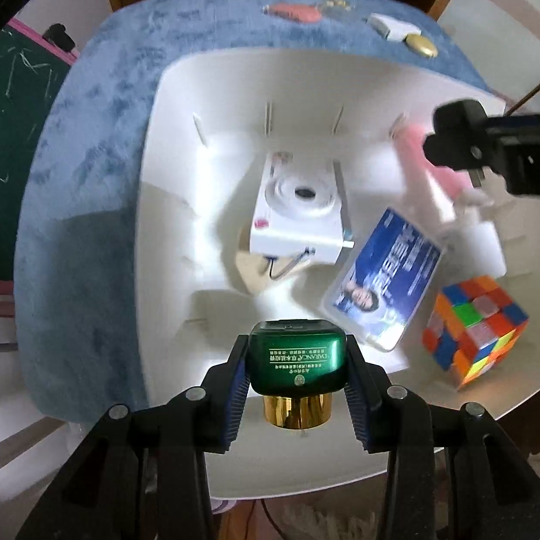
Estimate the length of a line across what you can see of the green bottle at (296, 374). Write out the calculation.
Actual size ≈ 3.5 cm
Edge pixels: (249, 375), (346, 373)
Size in pixels = √((346 - 249)² + (375 - 373)²) = 97 px
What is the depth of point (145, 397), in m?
0.161
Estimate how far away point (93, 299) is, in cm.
16.5
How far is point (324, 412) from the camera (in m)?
0.091
